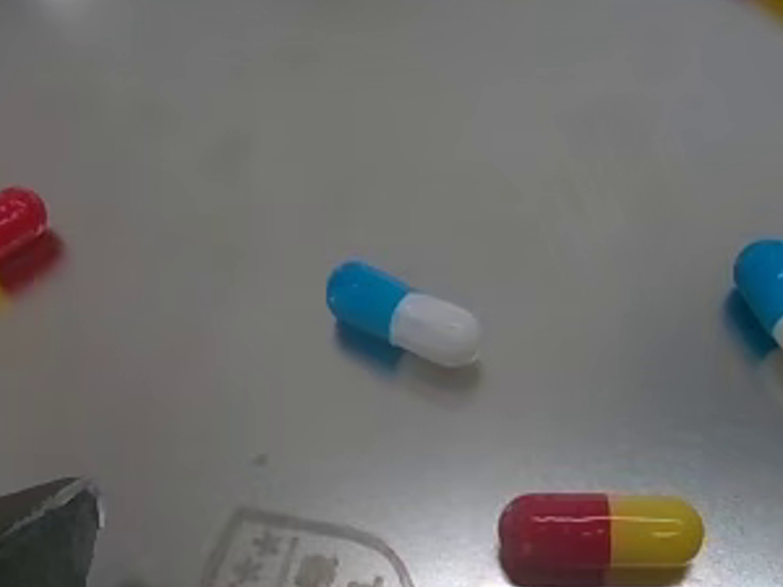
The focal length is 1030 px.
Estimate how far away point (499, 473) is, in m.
0.115
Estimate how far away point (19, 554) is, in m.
0.079
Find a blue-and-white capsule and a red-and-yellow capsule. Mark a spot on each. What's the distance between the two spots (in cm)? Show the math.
Blue-and-white capsule: at (371, 301), depth ≈ 11.9 cm
Red-and-yellow capsule: at (11, 217), depth ≈ 13.2 cm
Gap in the image plane ≈ 4.9 cm
Depth gap = 13.2 - 11.9 = 1.3 cm
Total distance = √(gap in the image plane² + depth gap²) = √(4.9² + 1.3²) = 5.1 cm
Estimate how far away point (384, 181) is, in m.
0.140
